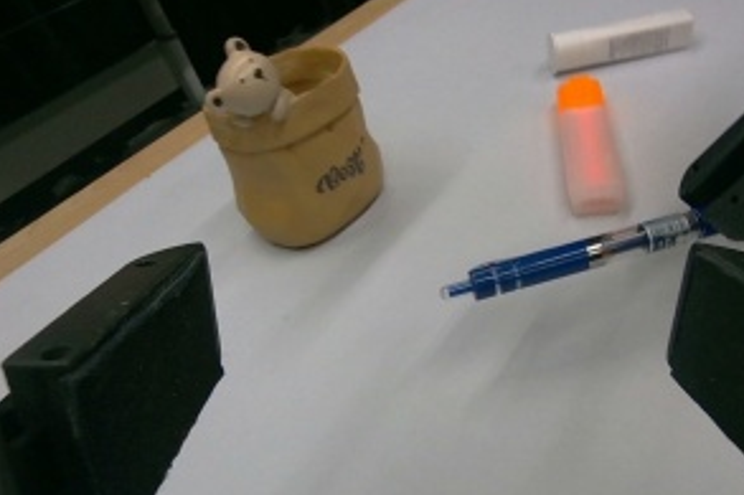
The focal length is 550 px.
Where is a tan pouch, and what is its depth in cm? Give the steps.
Location: (300, 151)
Edges: (267, 58), (326, 236)
Apparent size = √((326 - 267)² + (236 - 58)²) = 188 px
Physical size ≈ 9.2 cm
Distance from the camera = focal length · physical size / apparent size = 550 · 9.2 / 188 = 26.9 cm
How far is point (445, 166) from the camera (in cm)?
32.8
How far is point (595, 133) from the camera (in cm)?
29.2
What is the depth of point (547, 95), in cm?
36.1
